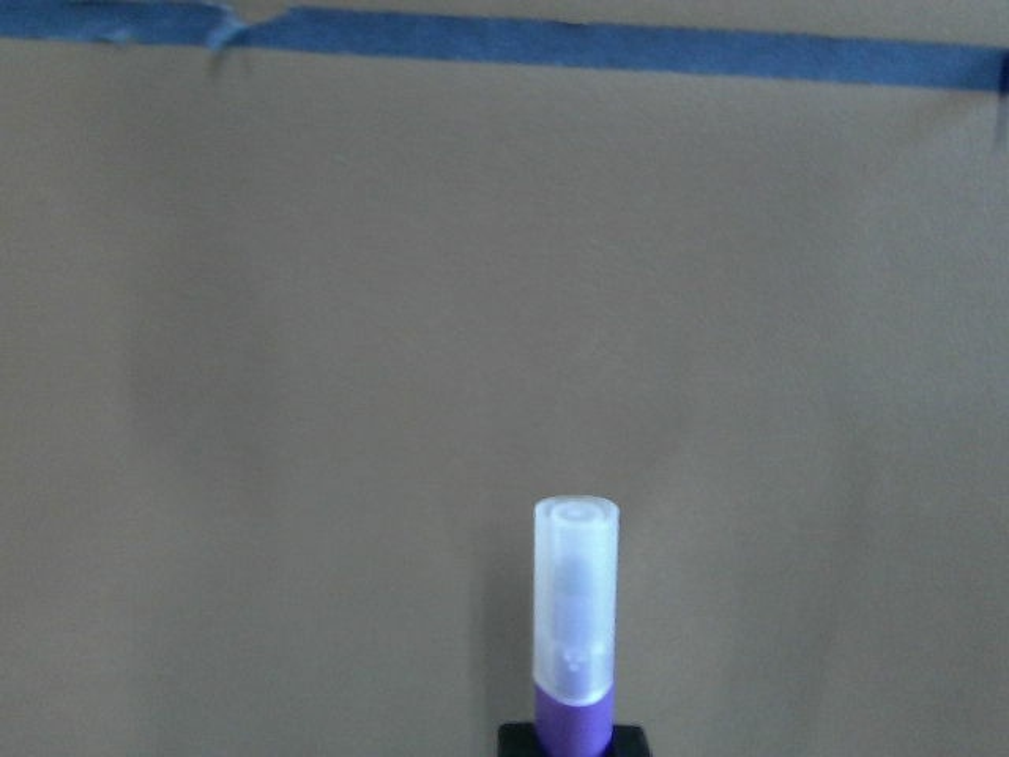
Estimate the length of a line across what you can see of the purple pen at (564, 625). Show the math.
Physical span ≈ 1.5 cm
Endpoints: (535, 625), (614, 626)
Span in the image = √((614 - 535)² + (626 - 625)²) = 79 px
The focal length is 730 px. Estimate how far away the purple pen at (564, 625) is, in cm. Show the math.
Distance = focal length · physical span / span in the image = 730 · 1.5 / 79 = 13.9 cm
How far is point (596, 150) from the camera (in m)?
0.17
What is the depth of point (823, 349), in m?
0.18
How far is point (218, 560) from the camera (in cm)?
18.8
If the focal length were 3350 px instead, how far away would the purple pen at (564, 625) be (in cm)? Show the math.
Distance = focal length · physical span / span in the image = 3350 · 1.5 / 79 = 63.6 cm
